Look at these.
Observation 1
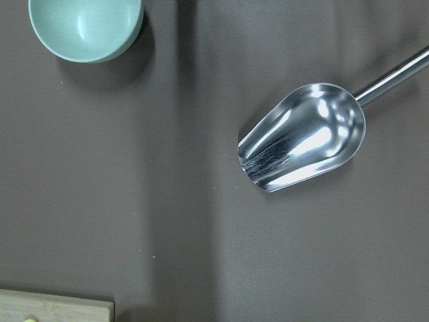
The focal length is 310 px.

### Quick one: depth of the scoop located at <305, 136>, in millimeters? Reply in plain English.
Somewhere near 362 mm.

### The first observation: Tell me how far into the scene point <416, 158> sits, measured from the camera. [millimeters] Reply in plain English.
367 mm or so.

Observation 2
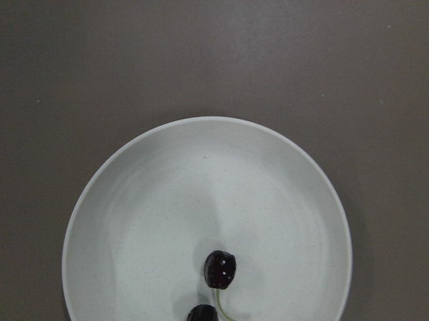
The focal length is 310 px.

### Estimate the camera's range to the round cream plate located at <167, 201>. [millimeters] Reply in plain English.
Roughly 238 mm.

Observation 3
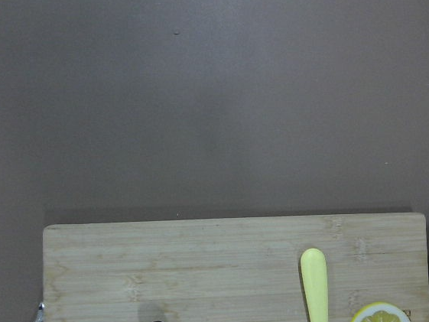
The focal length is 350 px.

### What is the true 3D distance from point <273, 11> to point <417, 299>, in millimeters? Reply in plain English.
Roughly 292 mm in a straight line.

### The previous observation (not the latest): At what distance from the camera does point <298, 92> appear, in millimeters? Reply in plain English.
Looks like 260 mm.

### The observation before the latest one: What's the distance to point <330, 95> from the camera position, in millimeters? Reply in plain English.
I'd say 262 mm.

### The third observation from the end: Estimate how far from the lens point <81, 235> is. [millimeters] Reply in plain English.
The depth is 420 mm.

